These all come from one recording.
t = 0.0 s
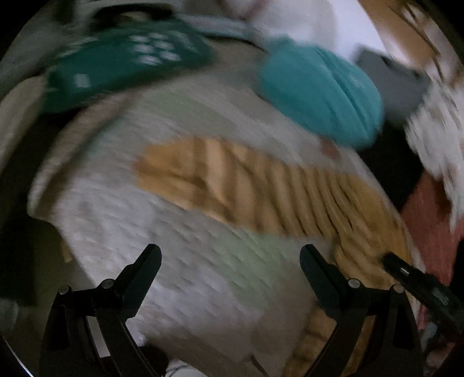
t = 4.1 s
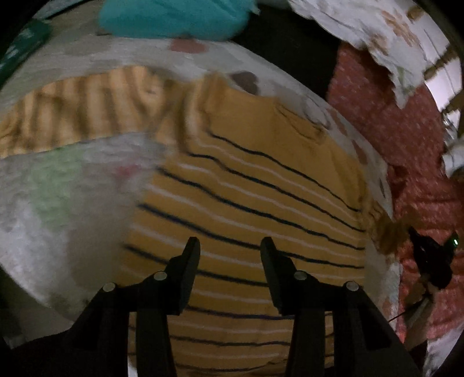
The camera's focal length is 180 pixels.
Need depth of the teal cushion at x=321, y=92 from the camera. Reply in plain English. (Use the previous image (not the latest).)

Relative to the camera, the teal cushion at x=321, y=92 sits at a depth of 12 in.

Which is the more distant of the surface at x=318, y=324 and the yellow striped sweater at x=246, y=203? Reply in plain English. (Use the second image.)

Of the surface at x=318, y=324 and the yellow striped sweater at x=246, y=203, the more remote from the camera is the yellow striped sweater at x=246, y=203.

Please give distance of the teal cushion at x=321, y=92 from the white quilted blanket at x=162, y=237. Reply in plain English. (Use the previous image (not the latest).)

The Euclidean distance from the teal cushion at x=321, y=92 to the white quilted blanket at x=162, y=237 measures 16 in.

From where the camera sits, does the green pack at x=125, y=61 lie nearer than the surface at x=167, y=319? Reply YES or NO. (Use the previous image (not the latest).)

NO

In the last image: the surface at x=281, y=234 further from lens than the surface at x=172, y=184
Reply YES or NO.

YES

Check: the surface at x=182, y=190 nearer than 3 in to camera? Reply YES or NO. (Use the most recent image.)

NO

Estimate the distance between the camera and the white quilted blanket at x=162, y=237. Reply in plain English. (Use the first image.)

The white quilted blanket at x=162, y=237 appears at a camera distance of 7 in.

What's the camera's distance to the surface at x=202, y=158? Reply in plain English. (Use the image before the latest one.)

Relative to the camera, the surface at x=202, y=158 sits at a depth of 9 in.

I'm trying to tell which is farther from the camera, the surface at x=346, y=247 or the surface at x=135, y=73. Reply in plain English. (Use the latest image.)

Of the surface at x=346, y=247 and the surface at x=135, y=73, the one with the larger depth is the surface at x=346, y=247.

